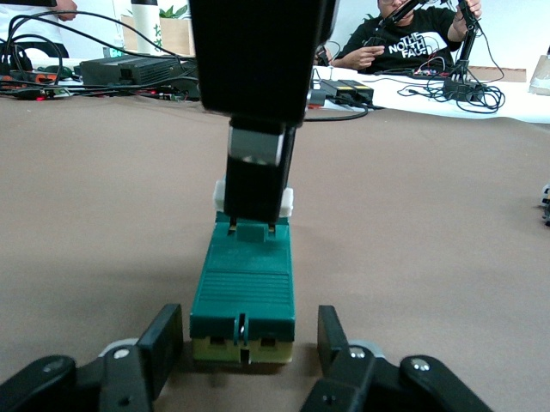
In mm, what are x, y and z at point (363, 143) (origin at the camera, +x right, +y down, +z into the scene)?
(114, -87, 440)

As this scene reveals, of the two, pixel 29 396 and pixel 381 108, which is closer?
pixel 29 396

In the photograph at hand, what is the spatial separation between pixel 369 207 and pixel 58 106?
1.745 feet

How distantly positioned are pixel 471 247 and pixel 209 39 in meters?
0.221

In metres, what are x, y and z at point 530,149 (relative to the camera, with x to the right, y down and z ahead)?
(0.346, -0.082, 0.450)

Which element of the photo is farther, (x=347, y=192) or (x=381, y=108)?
(x=381, y=108)

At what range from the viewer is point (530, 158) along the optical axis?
41.7cm

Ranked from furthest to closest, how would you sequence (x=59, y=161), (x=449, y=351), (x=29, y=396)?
(x=59, y=161) > (x=449, y=351) > (x=29, y=396)

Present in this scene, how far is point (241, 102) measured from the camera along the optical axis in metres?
0.119

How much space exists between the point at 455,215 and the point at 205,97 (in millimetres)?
238

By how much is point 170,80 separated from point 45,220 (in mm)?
428

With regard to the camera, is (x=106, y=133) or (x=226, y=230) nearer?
(x=226, y=230)

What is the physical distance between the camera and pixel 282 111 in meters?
0.118

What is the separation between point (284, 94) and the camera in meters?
0.114

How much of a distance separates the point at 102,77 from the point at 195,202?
1.747 feet

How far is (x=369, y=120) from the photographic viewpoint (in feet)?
1.807

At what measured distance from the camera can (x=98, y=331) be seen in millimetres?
159

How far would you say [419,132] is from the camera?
50.1 cm

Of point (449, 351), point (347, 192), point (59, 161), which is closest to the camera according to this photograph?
point (449, 351)

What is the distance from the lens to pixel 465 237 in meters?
0.248

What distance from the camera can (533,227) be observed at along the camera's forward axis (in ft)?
0.870

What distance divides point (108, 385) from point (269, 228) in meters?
0.113

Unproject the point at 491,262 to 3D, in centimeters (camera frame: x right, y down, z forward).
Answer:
(14.3, 3.5, 22.1)
